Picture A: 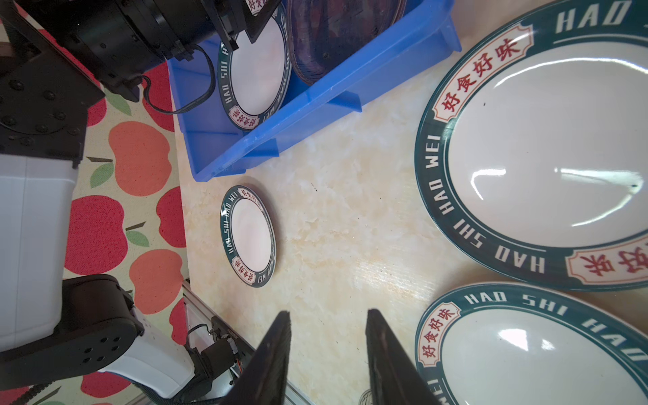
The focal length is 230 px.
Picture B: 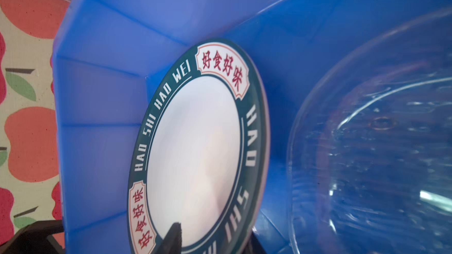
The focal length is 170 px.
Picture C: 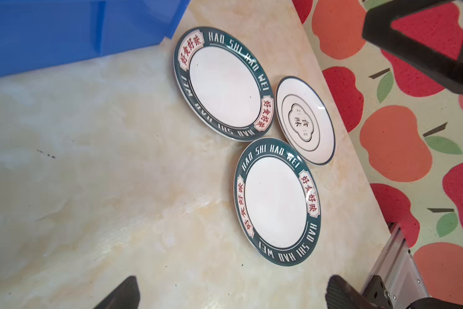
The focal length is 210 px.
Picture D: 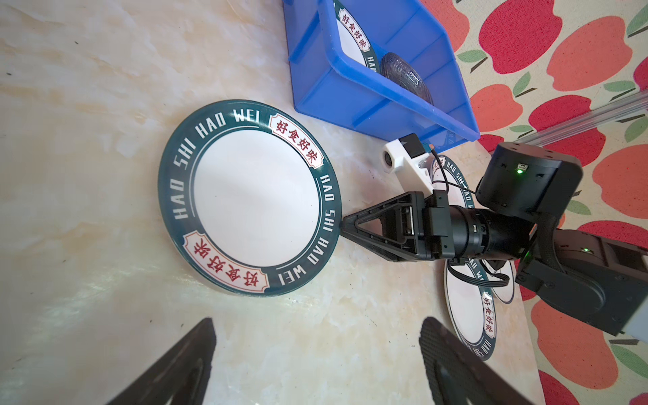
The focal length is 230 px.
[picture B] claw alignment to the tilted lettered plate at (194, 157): 11 mm left, 6 mm up
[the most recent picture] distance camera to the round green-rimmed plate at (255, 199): 222 mm
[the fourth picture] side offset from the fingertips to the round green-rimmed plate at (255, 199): 60 mm left
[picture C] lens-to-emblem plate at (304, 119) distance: 434 mm
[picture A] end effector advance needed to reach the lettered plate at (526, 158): 103 mm
